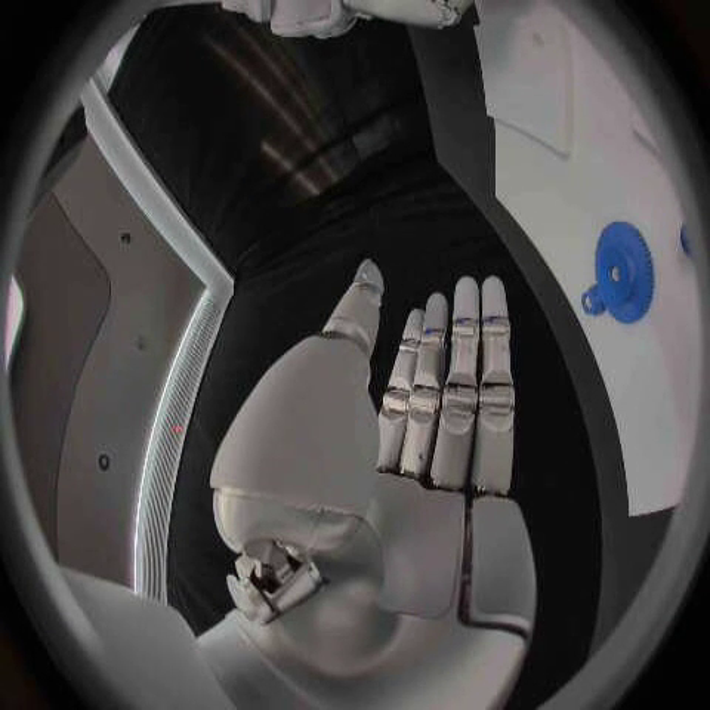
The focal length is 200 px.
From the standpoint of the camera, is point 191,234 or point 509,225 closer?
point 509,225

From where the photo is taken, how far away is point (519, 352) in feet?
1.654

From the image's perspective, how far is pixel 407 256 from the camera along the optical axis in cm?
82.8

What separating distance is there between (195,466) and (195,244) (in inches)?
47.53

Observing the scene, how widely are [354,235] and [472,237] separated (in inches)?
23.78

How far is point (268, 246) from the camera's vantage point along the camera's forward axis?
49.23 inches

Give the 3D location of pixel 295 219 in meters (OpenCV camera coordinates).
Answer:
(-0.403, -0.690, 1.138)

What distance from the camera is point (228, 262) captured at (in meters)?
1.308

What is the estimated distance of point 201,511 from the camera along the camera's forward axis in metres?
0.756

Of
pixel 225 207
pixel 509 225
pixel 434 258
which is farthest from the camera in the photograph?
pixel 225 207

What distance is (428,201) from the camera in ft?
2.989

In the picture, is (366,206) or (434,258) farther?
(366,206)

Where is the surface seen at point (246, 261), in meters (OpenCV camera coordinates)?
(-0.844, -0.566, 1.317)

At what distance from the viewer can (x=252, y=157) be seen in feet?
2.742

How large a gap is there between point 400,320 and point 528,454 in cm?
54.5

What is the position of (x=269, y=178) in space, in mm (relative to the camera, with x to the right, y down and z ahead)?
(-517, -828, 940)

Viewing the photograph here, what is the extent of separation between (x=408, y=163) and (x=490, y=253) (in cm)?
62.7

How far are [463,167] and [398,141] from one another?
30.47 inches

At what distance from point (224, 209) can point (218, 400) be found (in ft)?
3.221

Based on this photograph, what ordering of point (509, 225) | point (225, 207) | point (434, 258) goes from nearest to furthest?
1. point (509, 225)
2. point (434, 258)
3. point (225, 207)

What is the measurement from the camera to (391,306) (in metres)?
0.767

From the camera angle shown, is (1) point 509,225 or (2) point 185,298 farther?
(2) point 185,298

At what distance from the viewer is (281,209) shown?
3.547ft
